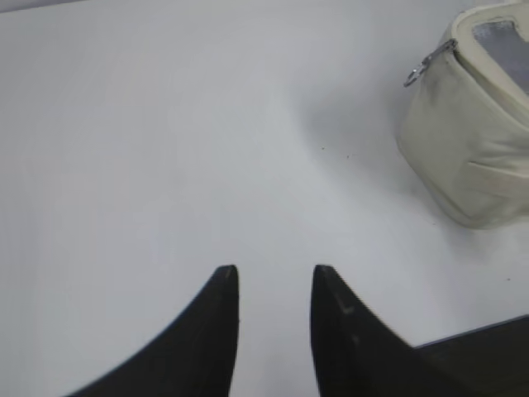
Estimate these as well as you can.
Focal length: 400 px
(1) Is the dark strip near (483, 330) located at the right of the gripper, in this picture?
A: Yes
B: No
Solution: A
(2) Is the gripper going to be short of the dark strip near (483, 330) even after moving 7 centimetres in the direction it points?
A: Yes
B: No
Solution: A
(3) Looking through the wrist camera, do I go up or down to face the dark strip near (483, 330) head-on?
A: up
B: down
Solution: B
